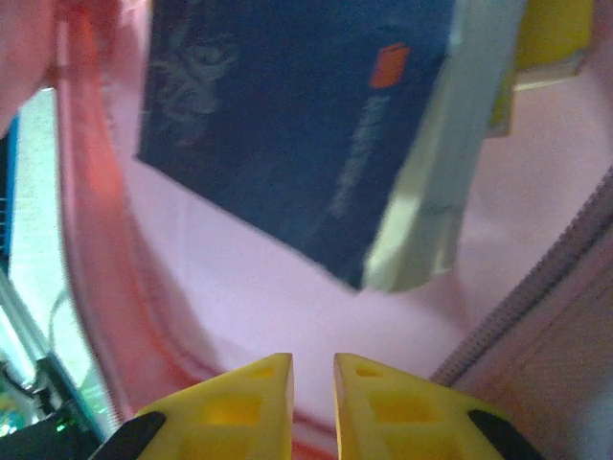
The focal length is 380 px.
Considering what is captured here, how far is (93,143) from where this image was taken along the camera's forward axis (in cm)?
23.9

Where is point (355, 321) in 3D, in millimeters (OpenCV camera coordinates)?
(20, 37, 158)

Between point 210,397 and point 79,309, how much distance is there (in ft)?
0.520

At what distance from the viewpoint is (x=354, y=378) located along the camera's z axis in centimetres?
7.6

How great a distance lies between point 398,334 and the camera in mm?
146

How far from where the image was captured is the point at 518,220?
4.52 inches

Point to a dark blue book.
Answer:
(288,125)

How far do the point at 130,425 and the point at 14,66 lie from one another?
212 mm

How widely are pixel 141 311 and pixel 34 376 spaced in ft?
1.049

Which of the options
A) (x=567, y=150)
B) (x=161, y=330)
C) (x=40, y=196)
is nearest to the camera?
(x=567, y=150)

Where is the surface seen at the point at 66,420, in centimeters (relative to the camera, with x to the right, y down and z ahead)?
(-23.1, 17.9, 35.5)

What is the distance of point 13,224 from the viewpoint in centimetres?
47.2

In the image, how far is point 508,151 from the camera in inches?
4.49

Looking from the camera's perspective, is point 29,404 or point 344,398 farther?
point 29,404

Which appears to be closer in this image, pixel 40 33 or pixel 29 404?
pixel 40 33

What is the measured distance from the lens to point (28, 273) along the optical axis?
44.6 centimetres

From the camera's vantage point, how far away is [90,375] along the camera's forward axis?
345 mm

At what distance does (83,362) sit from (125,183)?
209mm
